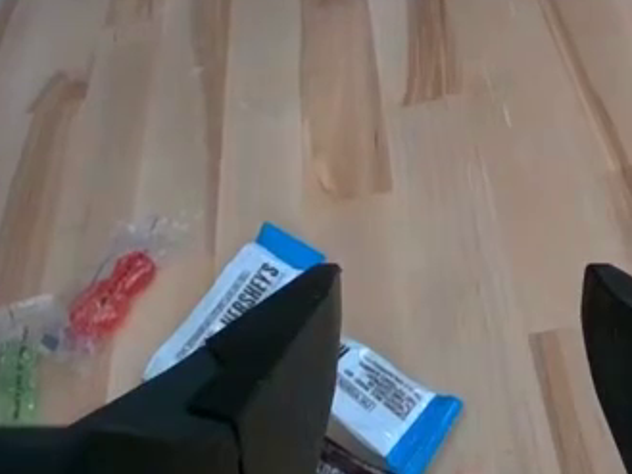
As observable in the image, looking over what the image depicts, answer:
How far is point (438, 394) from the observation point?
0.750 feet

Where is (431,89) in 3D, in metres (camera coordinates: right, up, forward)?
(0.058, 0.074, 0.308)

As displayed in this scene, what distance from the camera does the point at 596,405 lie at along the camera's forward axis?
0.694 ft

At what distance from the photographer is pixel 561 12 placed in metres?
0.30

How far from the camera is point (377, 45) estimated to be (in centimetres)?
33.6

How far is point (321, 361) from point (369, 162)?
0.703 ft

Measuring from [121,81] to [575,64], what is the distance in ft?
0.86

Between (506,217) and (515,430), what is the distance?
0.09 meters

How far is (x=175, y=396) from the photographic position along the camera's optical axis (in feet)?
0.22

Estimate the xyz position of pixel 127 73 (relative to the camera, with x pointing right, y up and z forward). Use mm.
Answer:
(-111, 99, 393)

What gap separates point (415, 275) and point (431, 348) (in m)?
0.03

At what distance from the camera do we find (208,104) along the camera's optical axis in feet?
1.17

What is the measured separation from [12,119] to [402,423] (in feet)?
1.02

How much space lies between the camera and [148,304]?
0.985 ft

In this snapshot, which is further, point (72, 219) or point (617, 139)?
point (72, 219)

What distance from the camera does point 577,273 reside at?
0.774 ft

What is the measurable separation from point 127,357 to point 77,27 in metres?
0.25

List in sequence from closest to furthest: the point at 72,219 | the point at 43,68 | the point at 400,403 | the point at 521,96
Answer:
the point at 400,403 → the point at 521,96 → the point at 72,219 → the point at 43,68

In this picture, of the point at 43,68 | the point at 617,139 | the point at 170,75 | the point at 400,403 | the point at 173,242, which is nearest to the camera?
the point at 400,403

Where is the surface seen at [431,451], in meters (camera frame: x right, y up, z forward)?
(0.040, -0.073, 0.216)

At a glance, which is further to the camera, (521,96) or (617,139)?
(521,96)

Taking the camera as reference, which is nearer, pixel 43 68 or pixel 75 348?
pixel 75 348

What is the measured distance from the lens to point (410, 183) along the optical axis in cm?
28.5
